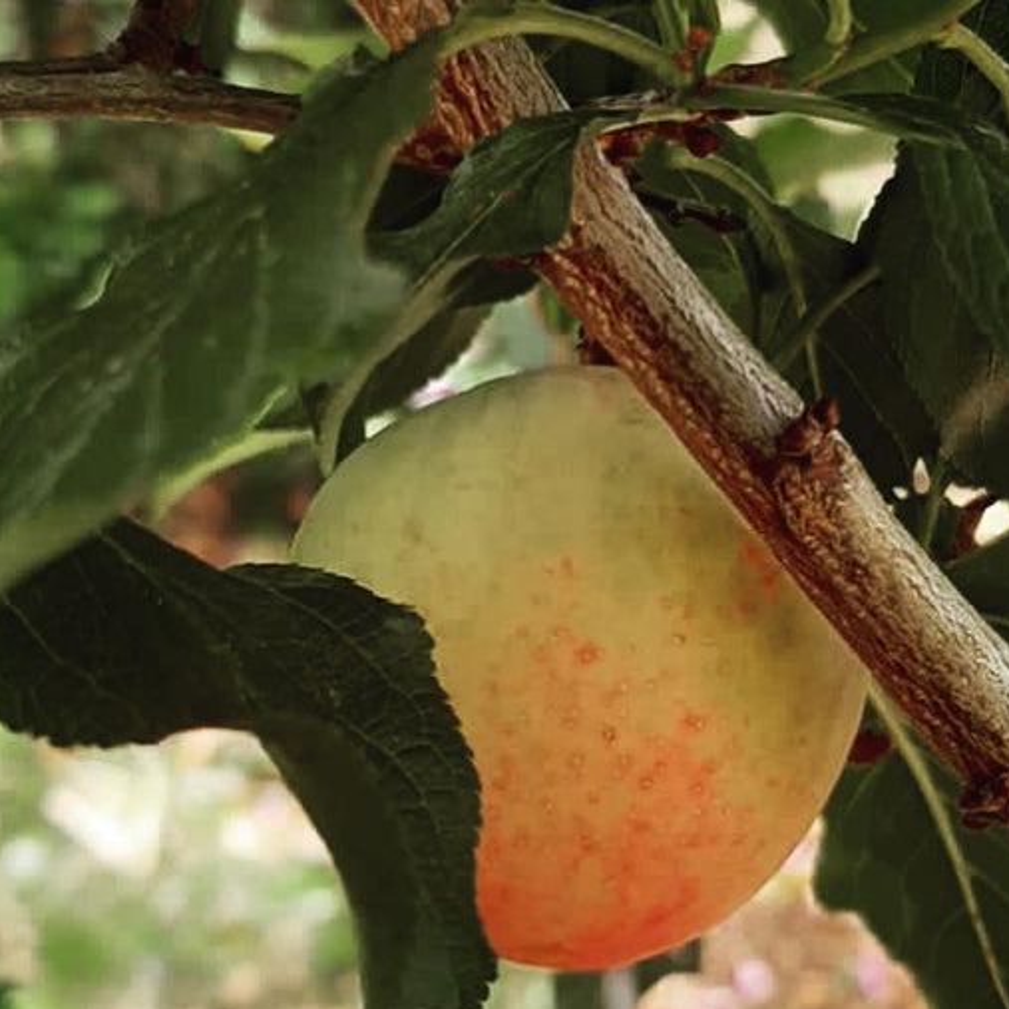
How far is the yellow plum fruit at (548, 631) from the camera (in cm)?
23.6
